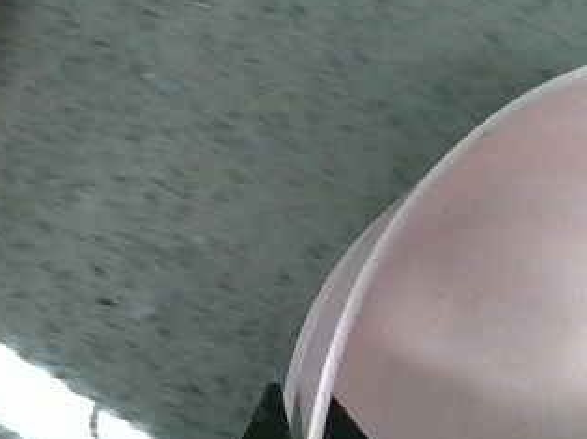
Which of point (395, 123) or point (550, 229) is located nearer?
point (550, 229)

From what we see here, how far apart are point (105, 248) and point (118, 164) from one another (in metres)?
0.02

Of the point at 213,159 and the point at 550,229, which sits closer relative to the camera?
the point at 550,229

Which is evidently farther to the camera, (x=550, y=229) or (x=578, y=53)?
(x=578, y=53)

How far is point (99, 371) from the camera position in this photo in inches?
6.47

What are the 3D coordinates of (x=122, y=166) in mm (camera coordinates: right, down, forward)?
(-40, -12, 172)

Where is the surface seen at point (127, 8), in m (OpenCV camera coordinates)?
(-0.040, -0.051, 0.178)

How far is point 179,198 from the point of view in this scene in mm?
171

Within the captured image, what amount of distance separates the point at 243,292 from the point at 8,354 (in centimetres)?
5.6

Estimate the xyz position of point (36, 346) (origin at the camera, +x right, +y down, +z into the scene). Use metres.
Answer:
(-0.059, 0.029, 0.165)

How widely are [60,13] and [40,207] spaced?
0.05 metres

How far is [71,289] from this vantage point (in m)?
0.17

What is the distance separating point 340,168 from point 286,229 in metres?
0.02

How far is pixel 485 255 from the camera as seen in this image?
0.494ft

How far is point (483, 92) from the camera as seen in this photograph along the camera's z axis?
0.587ft

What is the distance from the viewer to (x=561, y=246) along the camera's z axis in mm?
152

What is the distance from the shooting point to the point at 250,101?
175 millimetres

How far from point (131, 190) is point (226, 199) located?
2.2cm

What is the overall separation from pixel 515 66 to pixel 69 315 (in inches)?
4.69

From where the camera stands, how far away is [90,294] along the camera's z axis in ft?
0.55

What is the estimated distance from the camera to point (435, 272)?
148mm
